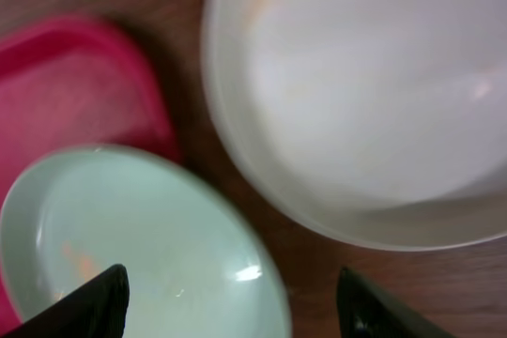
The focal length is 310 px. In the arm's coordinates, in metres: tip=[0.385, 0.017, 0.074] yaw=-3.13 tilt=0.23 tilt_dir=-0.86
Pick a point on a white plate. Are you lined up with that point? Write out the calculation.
White plate: at (106, 207)
Going straight down, the gripper lands at: (254, 192)
Gap right in the picture ≈ -0.089 m
Gap up in the picture ≈ -0.012 m
Picture right, in the arm's axes = (cos(yaw), sin(yaw)) = (cos(-3.13), sin(-3.13)) = (-1.000, -0.012)
Picture up, in the arm's axes = (-sin(yaw), cos(yaw)) = (0.012, -1.000)
Move = gap right × picture right + gap up × picture up = -0.089 × (-1.000, -0.012) + (-0.012) × (0.012, -1.000) = (0.089, 0.013) m
New position = tip + move = (0.385, 0.017) + (0.089, 0.013) = (0.474, 0.030) m
Length of the move = √(0.089² + 0.013²) = 0.090 m
Lined up (within 0.02 m)? 0.090 ≥ 0.02, so no
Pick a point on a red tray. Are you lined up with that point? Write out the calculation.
Red tray: at (52, 90)
Going straight down, the gripper lands at: (254, 192)
Gap right in the picture ≈ -0.119 m
Gap up in the picture ≈ 0.056 m
Picture right, in the arm's axes = (cos(yaw), sin(yaw)) = (cos(-3.13), sin(-3.13)) = (-1.000, -0.012)
Picture up, in the arm's axes = (-sin(yaw), cos(yaw)) = (0.012, -1.000)
Move = gap right × picture right + gap up × picture up = -0.119 × (-1.000, -0.012) + 0.056 × (0.012, -1.000) = (0.120, -0.055) m
New position = tip + move = (0.385, 0.017) + (0.120, -0.055) = (0.505, -0.038) m
Length of the move = √(0.120² + (-0.055)²) = 0.132 m
Lined up (within 0.02 m)? 0.132 ≥ 0.02, so no
